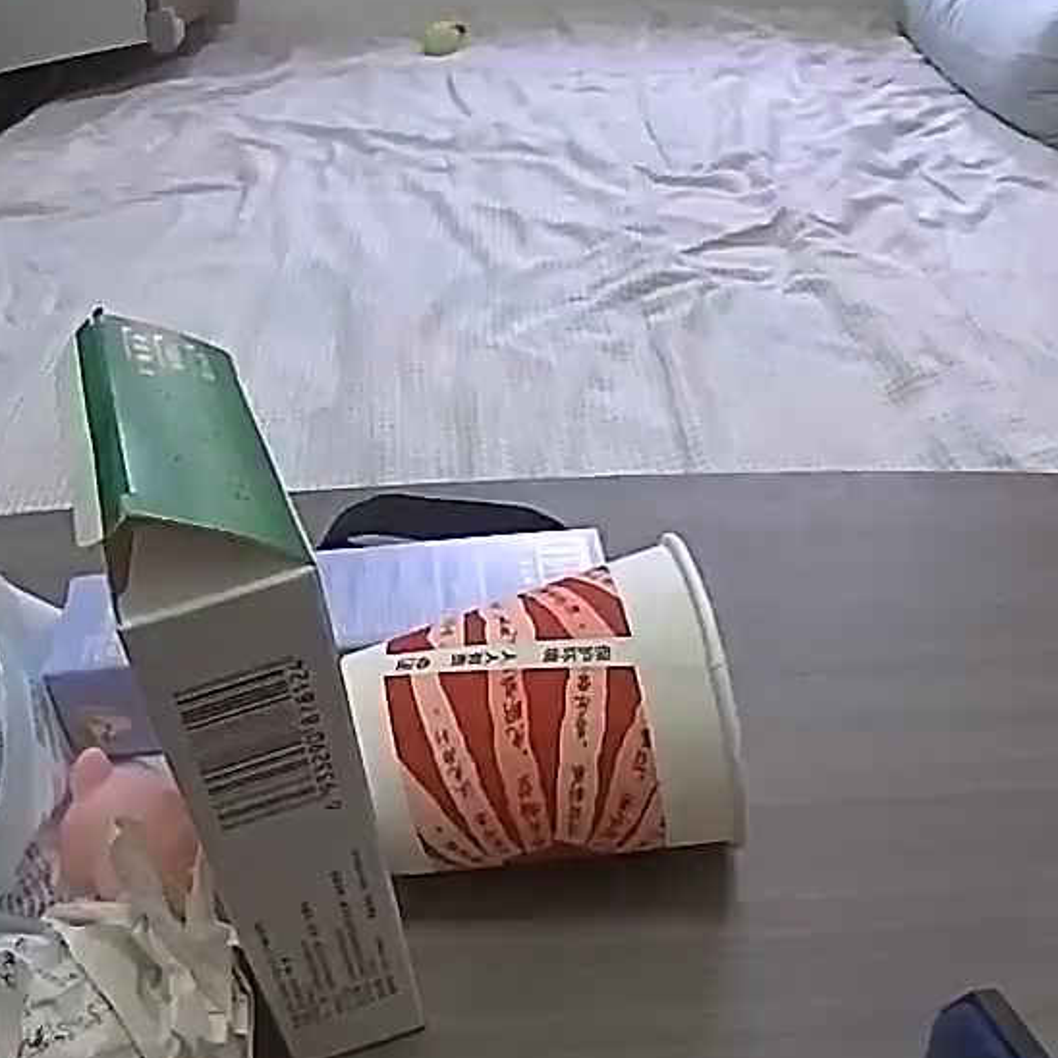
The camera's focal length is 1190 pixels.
To push the green-topped carton at (188, 516) off the nearer of the photo's left and right edges, which side of it do I poke, left or right? Format: JSON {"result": "right"}
Which way must the camera pan, left or right, for the green-topped carton at (188, 516) to arrive at the middle of the frame? Format: JSON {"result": "left"}
